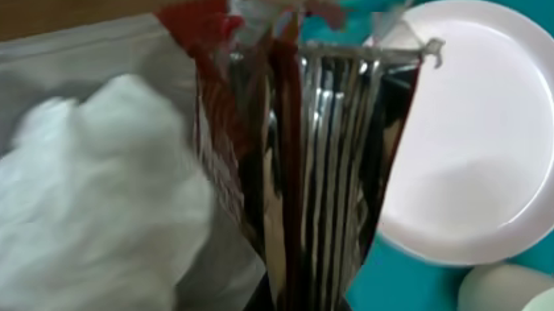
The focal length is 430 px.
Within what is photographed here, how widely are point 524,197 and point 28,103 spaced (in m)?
0.35

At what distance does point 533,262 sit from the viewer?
1.023 ft

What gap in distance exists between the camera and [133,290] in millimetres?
286

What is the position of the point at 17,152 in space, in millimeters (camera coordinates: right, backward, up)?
(-160, -273, 2)

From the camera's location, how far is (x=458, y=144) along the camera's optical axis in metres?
0.30

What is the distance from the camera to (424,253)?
0.30 metres

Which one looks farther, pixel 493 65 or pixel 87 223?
pixel 493 65

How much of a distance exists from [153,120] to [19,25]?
123 millimetres

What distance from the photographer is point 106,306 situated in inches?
11.21

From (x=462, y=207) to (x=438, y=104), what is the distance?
0.08 metres

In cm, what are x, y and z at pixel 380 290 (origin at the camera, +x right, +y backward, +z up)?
(7.5, -31.2, -9.7)

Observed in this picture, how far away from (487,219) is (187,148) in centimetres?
21.7

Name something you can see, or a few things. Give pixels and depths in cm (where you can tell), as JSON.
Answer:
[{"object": "crumpled white napkin", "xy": [87, 202], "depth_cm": 27.7}, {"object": "red-and-brown snack wrapper", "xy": [298, 149]}]

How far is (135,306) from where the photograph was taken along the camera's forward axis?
11.24 inches

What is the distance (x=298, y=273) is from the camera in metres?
0.07

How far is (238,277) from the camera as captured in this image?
0.30 m

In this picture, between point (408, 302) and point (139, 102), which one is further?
point (408, 302)
